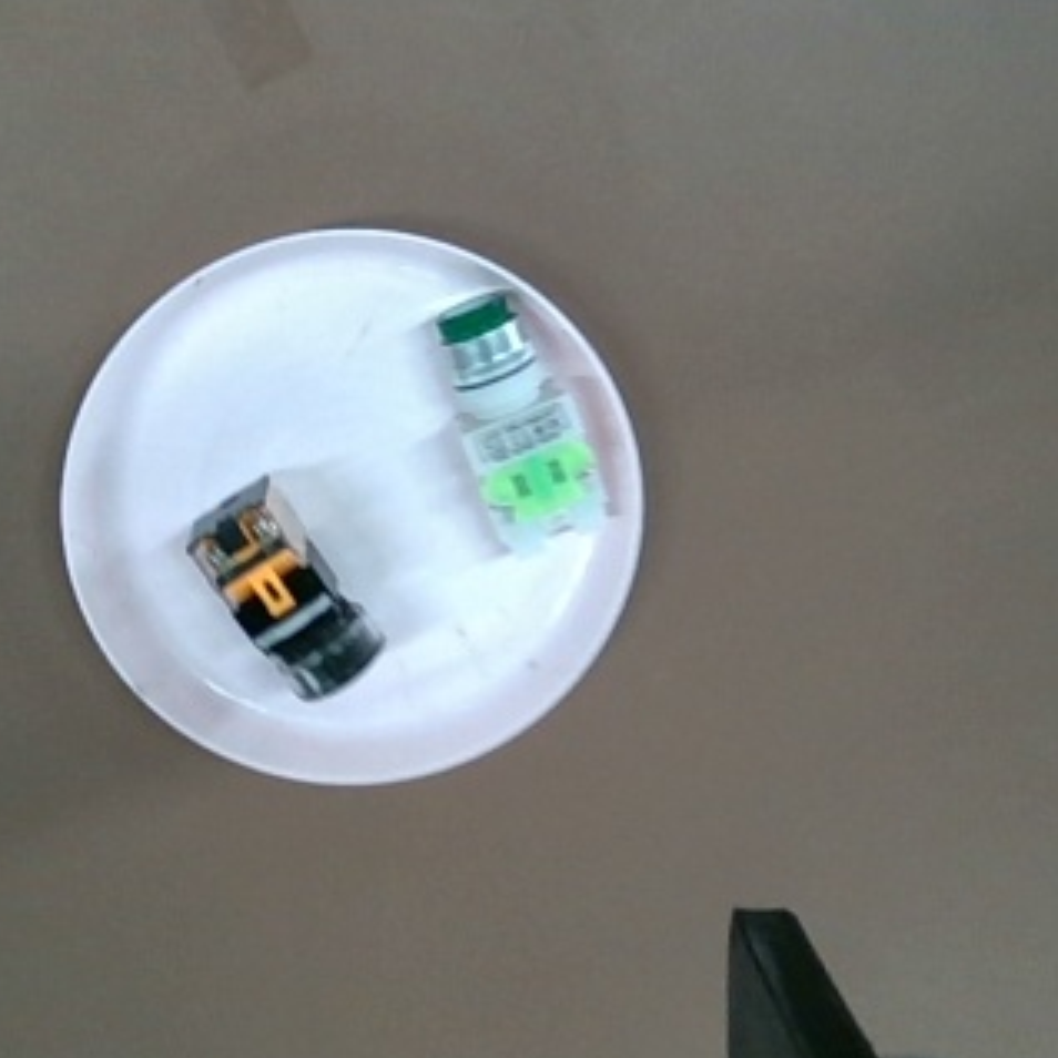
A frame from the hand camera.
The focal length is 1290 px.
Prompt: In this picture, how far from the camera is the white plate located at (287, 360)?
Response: 41.3 cm.

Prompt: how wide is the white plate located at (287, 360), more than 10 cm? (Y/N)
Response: Y.

